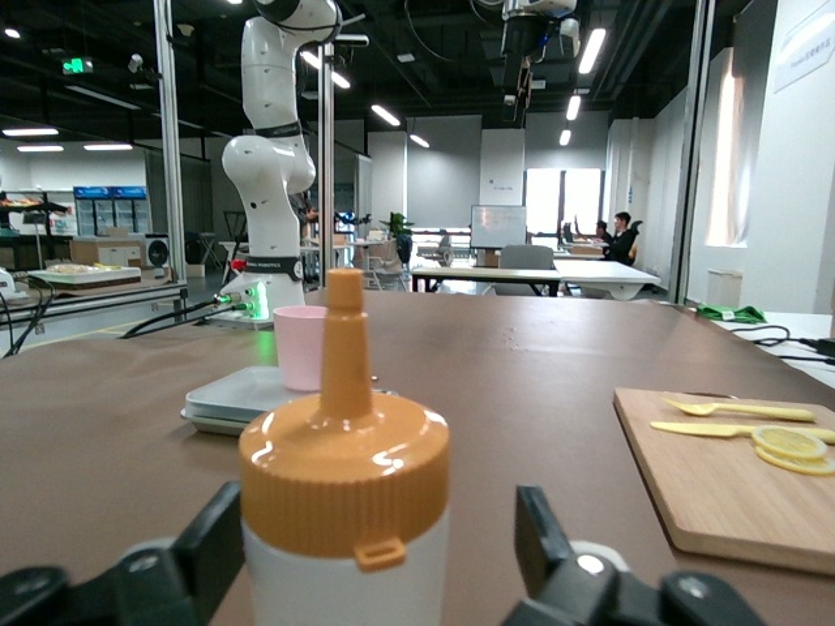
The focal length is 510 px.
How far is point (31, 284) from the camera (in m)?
1.560
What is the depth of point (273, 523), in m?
0.121
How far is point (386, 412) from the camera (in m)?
0.141
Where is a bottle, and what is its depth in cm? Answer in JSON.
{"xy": [346, 523], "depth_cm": 11.6}
